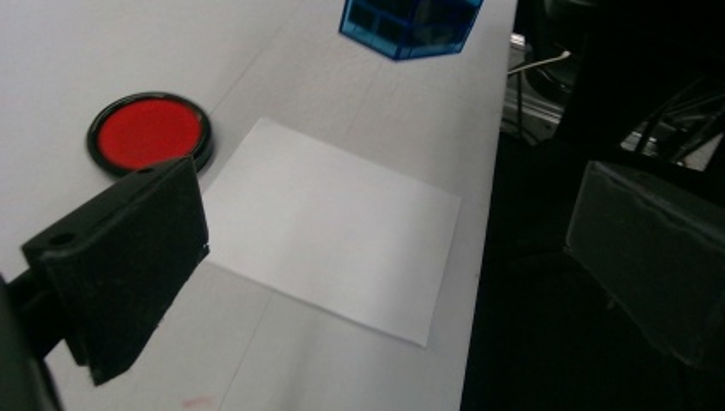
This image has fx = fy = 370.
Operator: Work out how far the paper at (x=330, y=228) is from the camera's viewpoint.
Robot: 22.2cm
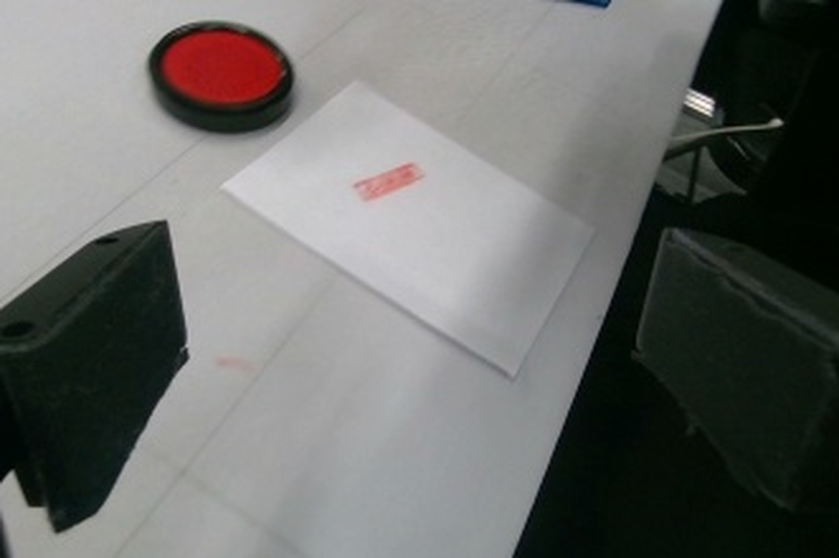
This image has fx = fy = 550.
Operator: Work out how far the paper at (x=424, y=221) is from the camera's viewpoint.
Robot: 25.6cm
